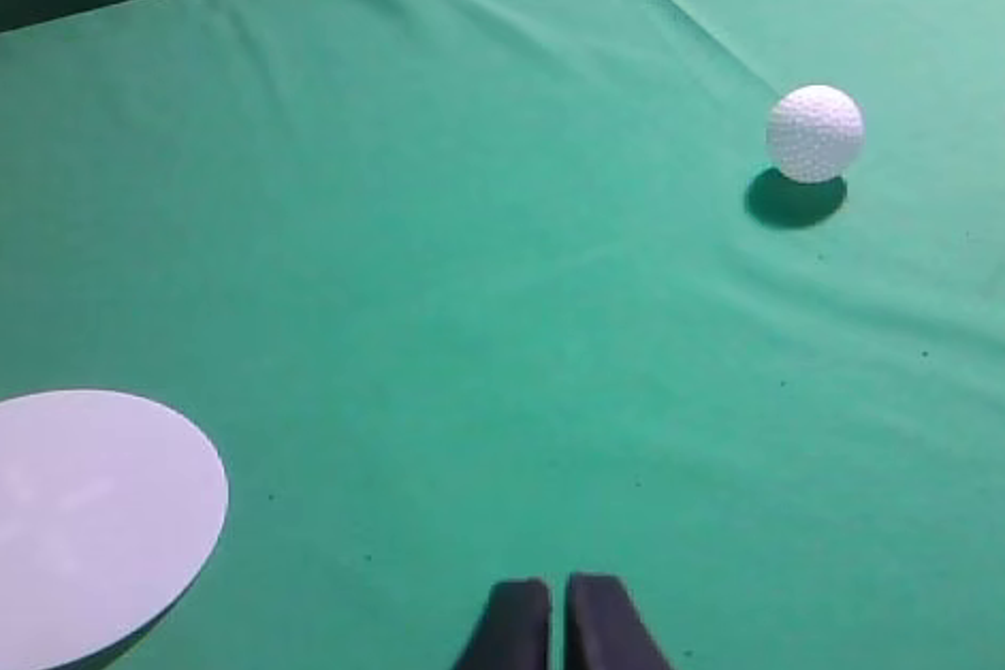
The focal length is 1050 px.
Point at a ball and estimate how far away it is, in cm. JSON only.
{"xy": [814, 120], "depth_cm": 43.3}
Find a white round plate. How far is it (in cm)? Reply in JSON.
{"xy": [52, 519], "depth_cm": 35.2}
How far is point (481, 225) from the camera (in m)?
0.460
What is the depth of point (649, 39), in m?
0.562
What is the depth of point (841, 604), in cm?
31.4
